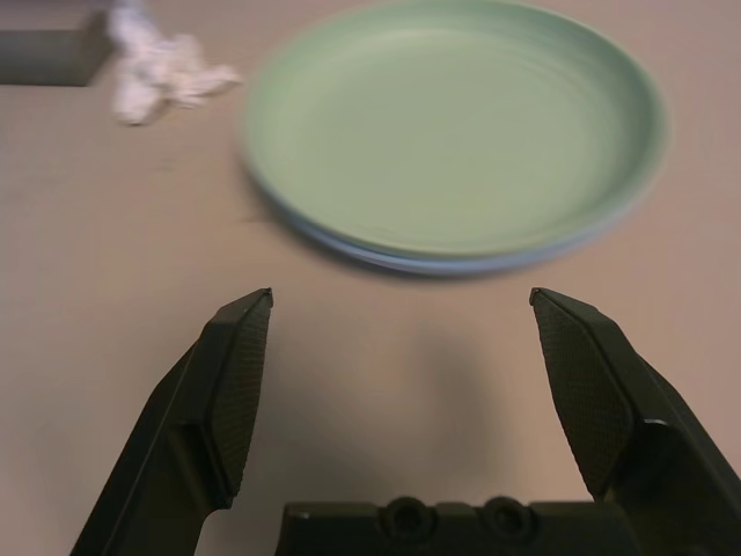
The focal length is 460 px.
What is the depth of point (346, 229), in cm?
19.1
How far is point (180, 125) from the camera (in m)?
0.272
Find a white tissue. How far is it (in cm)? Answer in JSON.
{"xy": [163, 70], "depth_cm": 28.0}
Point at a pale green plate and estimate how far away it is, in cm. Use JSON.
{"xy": [428, 127], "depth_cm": 24.0}
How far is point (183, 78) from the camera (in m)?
0.290
